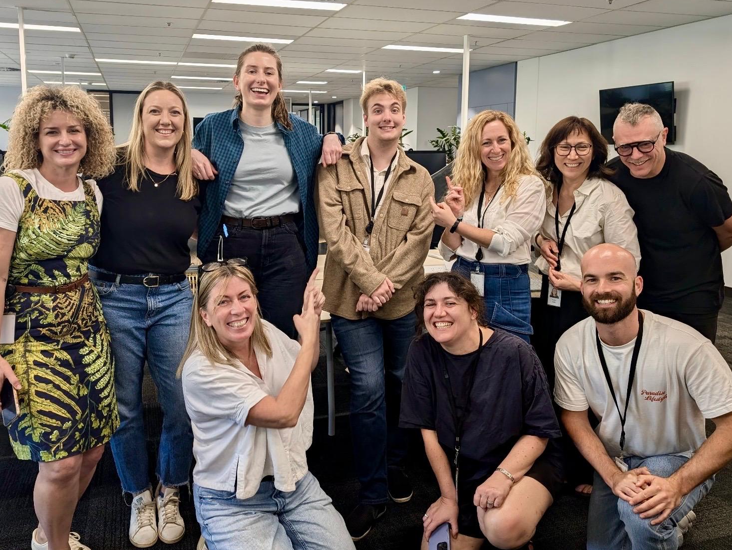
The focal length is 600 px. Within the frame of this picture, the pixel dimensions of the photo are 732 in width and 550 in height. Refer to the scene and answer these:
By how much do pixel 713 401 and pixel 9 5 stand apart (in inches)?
292

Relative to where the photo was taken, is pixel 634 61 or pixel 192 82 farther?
pixel 192 82

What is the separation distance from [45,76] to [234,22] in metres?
7.74

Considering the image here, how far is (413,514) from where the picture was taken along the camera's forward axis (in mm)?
2379

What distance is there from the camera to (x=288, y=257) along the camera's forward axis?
2.21m

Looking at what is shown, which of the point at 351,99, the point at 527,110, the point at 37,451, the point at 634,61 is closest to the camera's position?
the point at 37,451

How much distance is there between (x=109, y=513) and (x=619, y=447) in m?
1.93

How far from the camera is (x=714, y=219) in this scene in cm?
222

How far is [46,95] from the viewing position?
180 cm

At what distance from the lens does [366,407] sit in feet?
7.28

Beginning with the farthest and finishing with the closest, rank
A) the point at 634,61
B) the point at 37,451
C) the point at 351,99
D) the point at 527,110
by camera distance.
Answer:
the point at 351,99, the point at 527,110, the point at 634,61, the point at 37,451

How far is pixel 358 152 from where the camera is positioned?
7.43ft

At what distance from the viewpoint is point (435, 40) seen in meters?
8.36

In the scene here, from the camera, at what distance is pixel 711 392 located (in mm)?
1786

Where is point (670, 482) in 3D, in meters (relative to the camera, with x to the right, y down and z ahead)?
(0.87, 0.60, 1.73)

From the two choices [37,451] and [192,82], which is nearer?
[37,451]

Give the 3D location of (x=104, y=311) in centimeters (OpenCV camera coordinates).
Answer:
(-86, 12, 198)

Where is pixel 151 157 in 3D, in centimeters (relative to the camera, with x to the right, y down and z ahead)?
(-73, -40, 205)

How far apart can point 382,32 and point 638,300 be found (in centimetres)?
639

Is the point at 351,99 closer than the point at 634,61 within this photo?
No

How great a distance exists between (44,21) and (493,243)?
23.5 ft

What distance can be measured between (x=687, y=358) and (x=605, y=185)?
772mm

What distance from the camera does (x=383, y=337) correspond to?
91.8 inches
